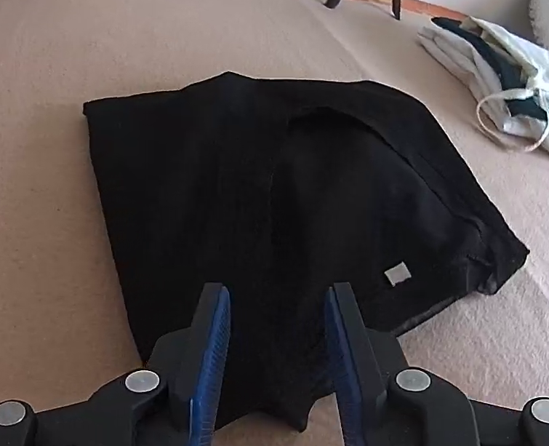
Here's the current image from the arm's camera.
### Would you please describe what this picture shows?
A gripper with two blue-lined fingers is held over a partly folded piece of black cloth on a pale floor, with a pile of white and dark fabric and a cord in the top right corner.

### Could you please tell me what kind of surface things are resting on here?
They are resting on a beige, carpet-like floor.

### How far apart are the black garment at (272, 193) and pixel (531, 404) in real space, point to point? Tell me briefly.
About 0.197 m apart.

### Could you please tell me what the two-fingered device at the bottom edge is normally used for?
Grasping and picking things up

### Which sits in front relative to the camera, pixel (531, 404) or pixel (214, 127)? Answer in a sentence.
Pixel (531, 404) is in front.

